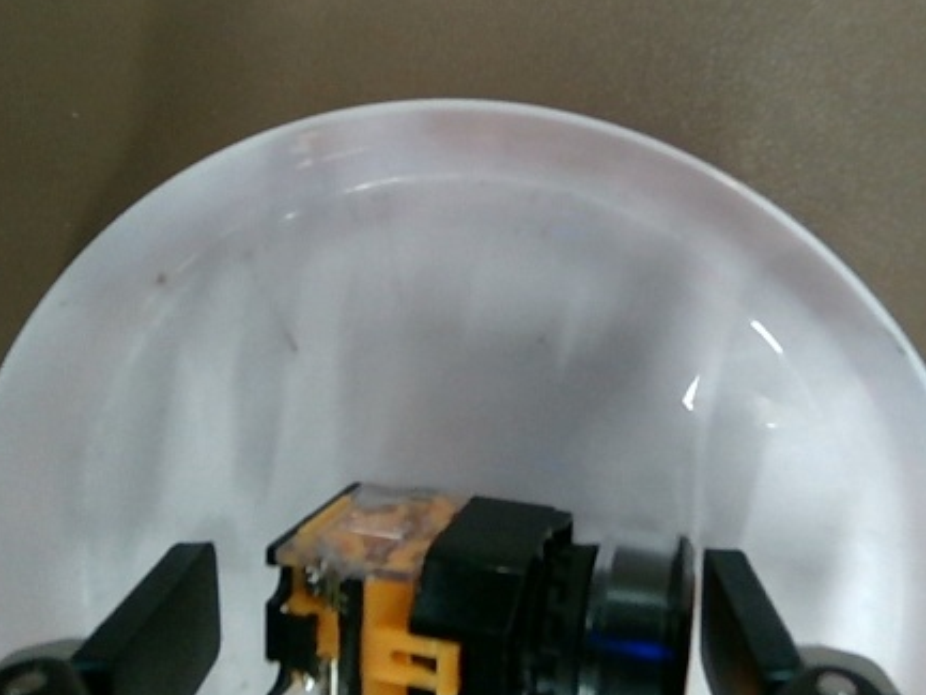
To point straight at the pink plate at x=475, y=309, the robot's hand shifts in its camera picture up.
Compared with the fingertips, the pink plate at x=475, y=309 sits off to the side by 0.2 cm to the right.
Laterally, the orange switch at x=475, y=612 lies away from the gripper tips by 0.3 cm to the right.
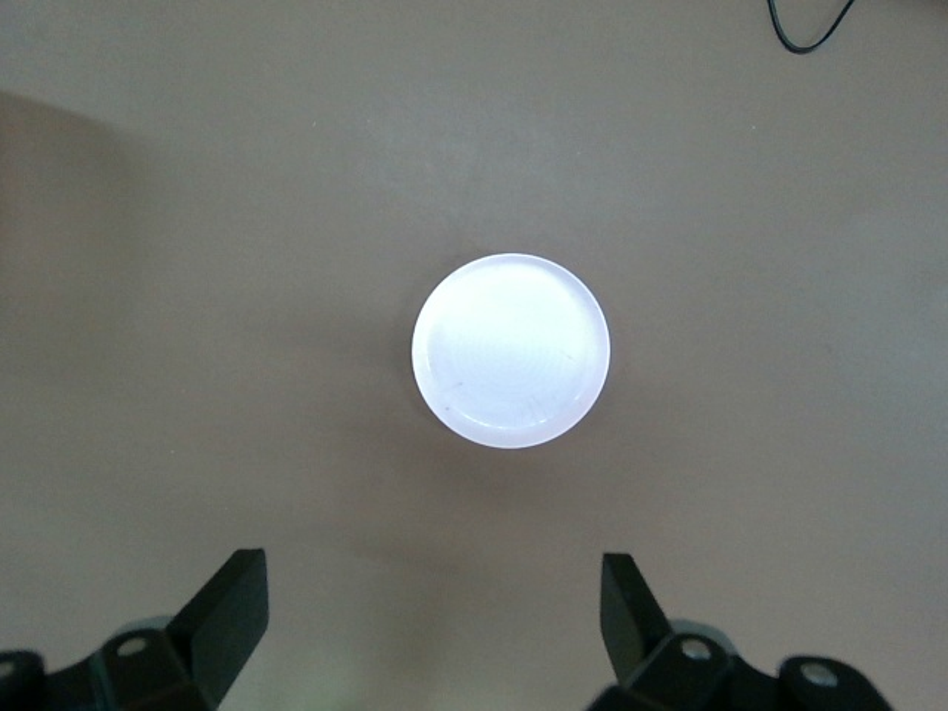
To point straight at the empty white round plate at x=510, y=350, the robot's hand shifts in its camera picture up.
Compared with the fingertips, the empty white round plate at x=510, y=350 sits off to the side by 4.6 cm to the right.
